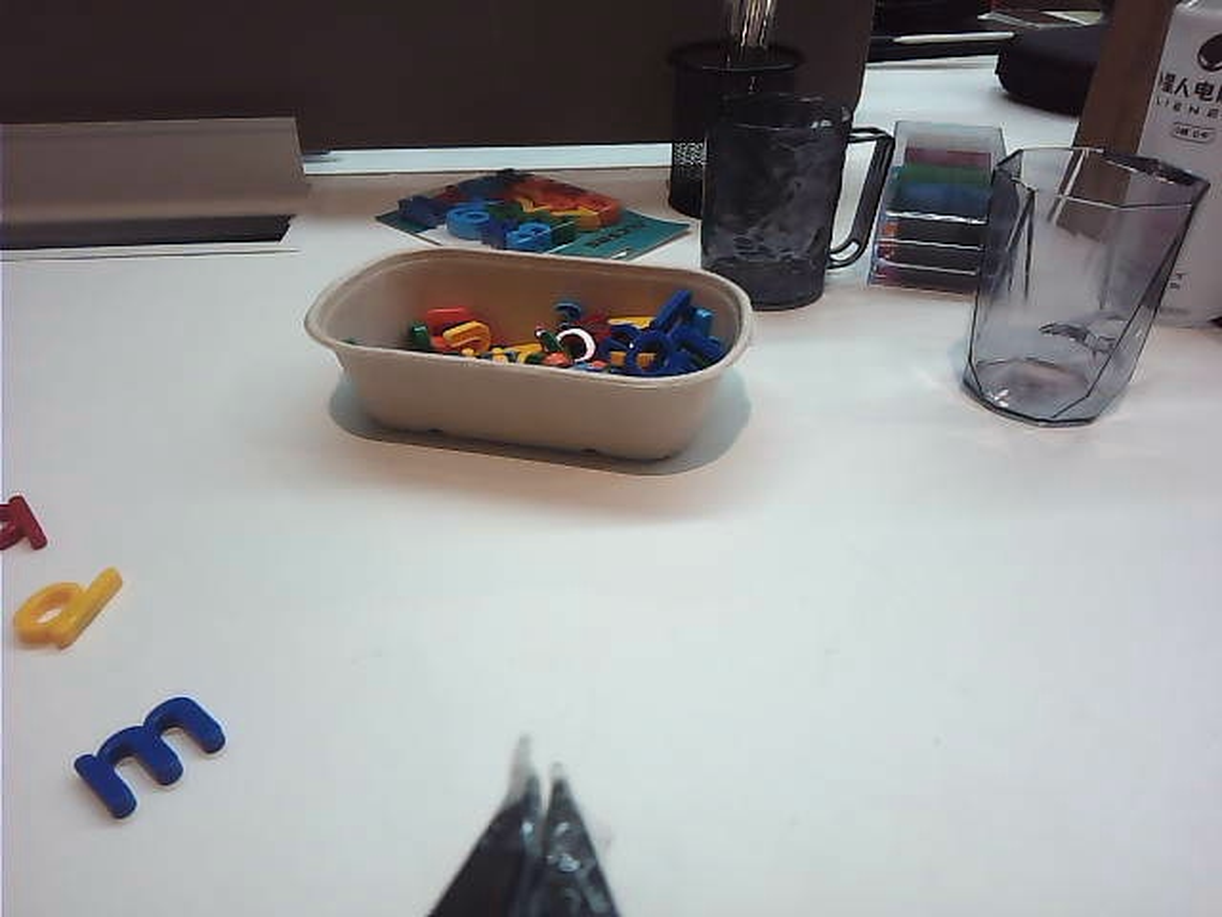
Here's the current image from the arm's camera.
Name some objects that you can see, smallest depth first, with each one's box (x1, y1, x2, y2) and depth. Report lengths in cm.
blue letter m: [74, 697, 225, 818]; 24.3 cm
yellow plastic letter: [13, 567, 122, 648]; 29.1 cm
red plastic letter: [0, 495, 48, 550]; 32.4 cm
clear glass cup: [964, 147, 1209, 424]; 34.1 cm
beige plastic bowl: [306, 248, 752, 460]; 40.4 cm
dark glass mug: [701, 92, 894, 309]; 43.8 cm
black mesh pen holder: [668, 40, 804, 218]; 55.9 cm

